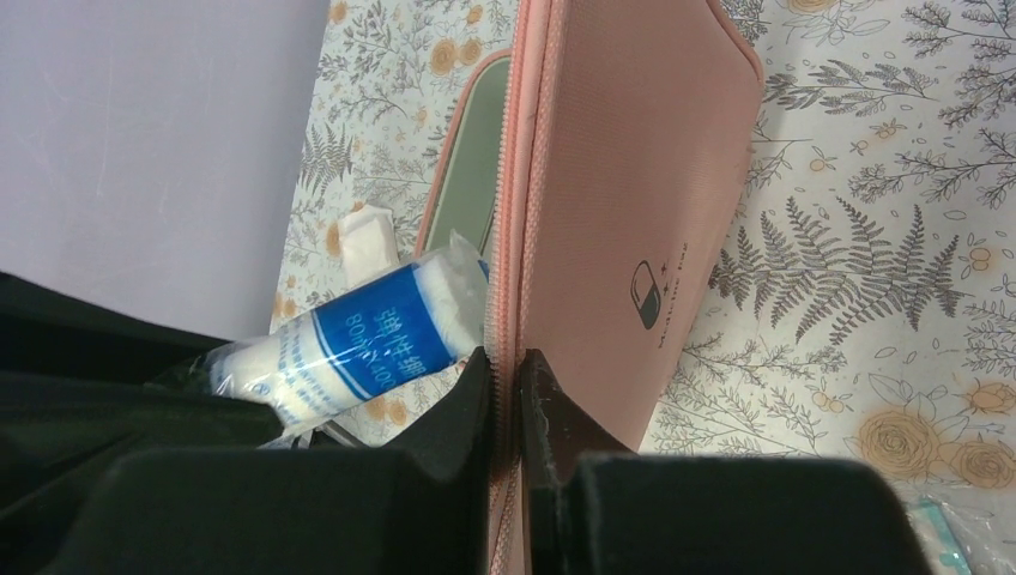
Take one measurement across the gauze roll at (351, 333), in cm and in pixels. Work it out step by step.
Physical size ≈ 3.2 cm
Edge pixels: (335, 300), (381, 393)
Size in the image = √((381 − 335)² + (393 − 300)²) = 104 px
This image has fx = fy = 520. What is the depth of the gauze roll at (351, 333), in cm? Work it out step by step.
Distance = focal length × physical size / size in the image = 520 × 3.2 / 104 = 16.0 cm
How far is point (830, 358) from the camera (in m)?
0.347
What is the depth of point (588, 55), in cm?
13.2
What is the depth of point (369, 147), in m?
0.637
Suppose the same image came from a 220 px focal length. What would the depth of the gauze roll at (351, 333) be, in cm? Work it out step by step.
Distance = focal length × physical size / size in the image = 220 × 3.2 / 104 = 6.8 cm
